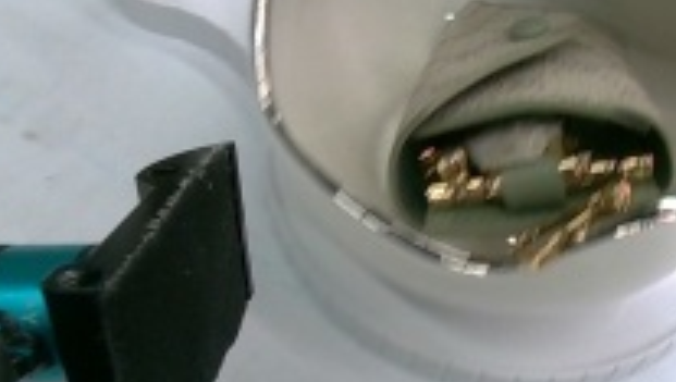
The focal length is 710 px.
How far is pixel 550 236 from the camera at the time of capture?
143 mm

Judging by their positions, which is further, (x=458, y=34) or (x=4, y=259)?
(x=458, y=34)

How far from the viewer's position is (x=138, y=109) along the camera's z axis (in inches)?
10.22

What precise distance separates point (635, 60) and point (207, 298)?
0.13m

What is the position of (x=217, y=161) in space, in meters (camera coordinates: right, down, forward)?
(-0.017, -0.004, 0.104)

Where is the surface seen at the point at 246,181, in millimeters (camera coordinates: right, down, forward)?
(-29, -3, 244)

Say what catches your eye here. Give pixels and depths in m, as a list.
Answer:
- grey pouch [517,79]: 0.158 m

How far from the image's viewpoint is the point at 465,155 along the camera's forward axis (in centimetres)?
15.8

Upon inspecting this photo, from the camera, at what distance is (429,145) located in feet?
0.54

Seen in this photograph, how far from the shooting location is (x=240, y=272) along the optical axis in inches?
4.37

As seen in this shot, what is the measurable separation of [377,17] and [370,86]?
0.02 m

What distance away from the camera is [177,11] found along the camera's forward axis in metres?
0.27

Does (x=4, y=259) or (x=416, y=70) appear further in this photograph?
(x=416, y=70)

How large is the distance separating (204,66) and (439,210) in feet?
0.47

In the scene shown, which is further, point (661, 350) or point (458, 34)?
point (661, 350)

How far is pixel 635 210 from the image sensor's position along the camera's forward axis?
5.33 inches

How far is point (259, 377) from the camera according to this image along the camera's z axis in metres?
0.21

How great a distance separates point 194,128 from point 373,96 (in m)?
0.09
